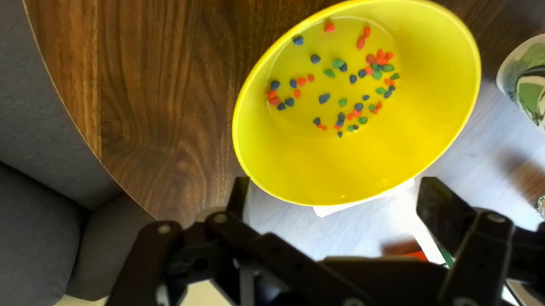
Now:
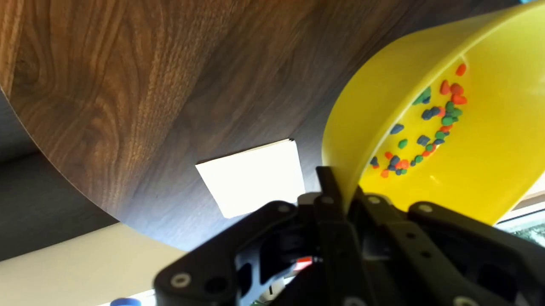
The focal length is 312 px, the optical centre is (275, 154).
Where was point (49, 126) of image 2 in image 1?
[140, 178]
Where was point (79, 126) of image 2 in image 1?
[167, 173]
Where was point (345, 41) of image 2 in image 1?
hidden
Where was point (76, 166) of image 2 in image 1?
[170, 211]
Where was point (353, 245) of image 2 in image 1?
on the gripper
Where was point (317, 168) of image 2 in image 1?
moved
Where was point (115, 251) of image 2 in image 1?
hidden
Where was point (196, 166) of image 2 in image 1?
hidden
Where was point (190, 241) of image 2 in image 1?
hidden
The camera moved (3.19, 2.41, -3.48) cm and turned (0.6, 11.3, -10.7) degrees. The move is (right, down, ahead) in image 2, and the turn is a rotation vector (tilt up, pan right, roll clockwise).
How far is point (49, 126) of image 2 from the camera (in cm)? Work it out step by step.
Match in image 1: (140, 178)
Lens distortion: small
Without the rotation = (140, 178) rotated by (-0.6, -11.3, 10.7) degrees = (56, 150)
Shift in y = 150 - 126 = 24 px
Pixels from centre = 150 - 154 = -4 px
Depth = (focal length * move down - pixels from centre * move ahead) / shift = (312 * 2.41 - (-4) * (-3.48)) / 24 = (751.92 - 13.92) / 24 = 738 / 24 = 30.8 cm
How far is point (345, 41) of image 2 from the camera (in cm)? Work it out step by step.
Match in image 1: hidden, so can't triangulate
Depth by eye ≈ 30.5 cm
